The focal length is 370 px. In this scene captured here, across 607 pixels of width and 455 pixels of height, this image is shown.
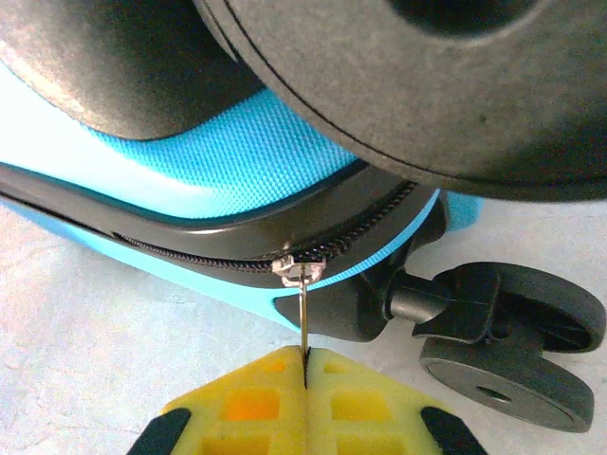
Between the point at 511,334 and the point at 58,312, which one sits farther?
the point at 58,312

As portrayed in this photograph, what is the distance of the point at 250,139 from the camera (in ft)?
0.249

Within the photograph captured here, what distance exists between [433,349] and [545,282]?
0.043m

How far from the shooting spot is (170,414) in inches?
2.45

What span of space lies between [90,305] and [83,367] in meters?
0.050

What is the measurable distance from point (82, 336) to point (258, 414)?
0.834ft

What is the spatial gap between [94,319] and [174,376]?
0.313 ft

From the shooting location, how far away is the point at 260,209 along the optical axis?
84mm

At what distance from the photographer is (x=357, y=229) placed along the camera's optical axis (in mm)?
91

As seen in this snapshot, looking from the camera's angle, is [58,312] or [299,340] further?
[58,312]

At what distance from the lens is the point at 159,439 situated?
56mm

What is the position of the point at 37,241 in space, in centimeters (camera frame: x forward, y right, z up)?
(36.6, -26.0, -1.2)

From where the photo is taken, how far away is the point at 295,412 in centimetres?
6.3

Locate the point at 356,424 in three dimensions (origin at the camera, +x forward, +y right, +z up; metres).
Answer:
(0.060, 0.009, -0.032)

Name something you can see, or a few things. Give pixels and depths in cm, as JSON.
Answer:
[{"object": "matte black caster wheel", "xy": [517, 365], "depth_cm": 11.7}]

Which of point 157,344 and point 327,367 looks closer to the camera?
point 327,367

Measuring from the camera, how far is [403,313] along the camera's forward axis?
0.139 m

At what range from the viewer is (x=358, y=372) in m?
0.077
